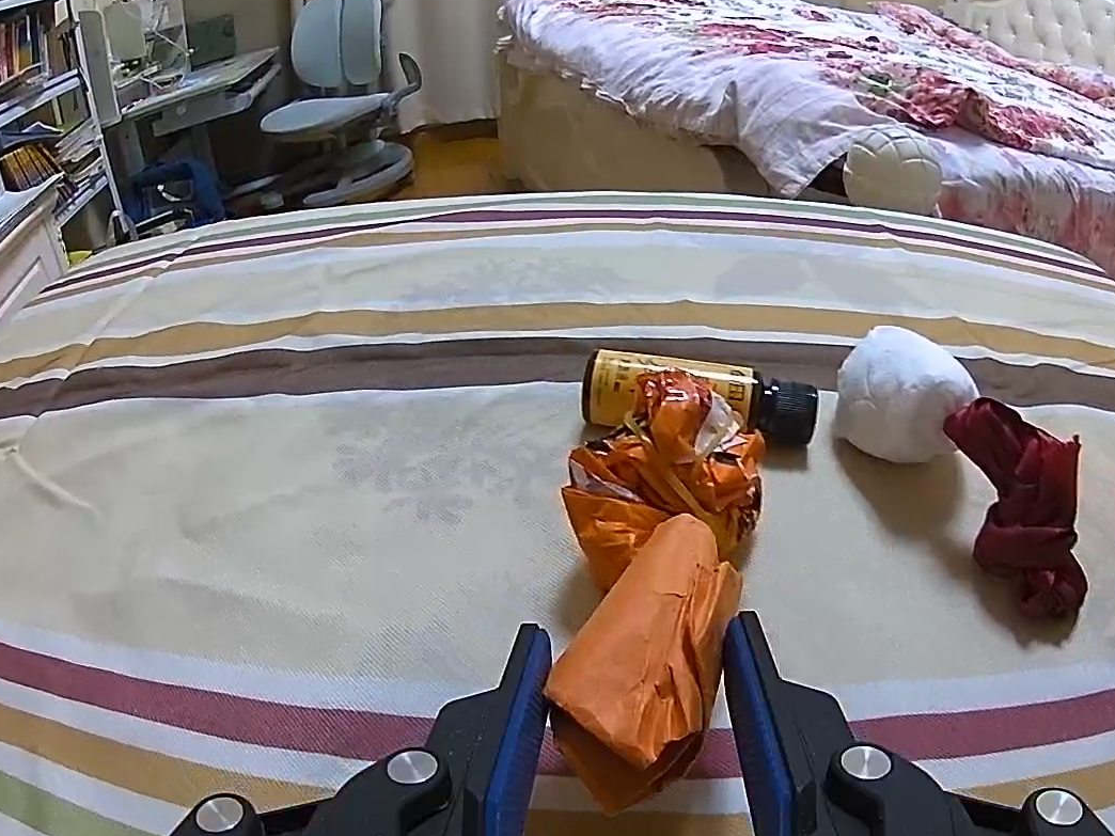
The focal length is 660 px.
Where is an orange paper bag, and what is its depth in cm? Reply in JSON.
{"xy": [635, 679], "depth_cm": 10.4}
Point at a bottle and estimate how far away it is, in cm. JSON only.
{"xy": [772, 405], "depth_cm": 19.0}
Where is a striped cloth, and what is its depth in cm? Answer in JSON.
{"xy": [232, 510], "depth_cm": 17.7}
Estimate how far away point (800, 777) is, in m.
0.075
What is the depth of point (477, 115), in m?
2.383
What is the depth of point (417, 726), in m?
0.134
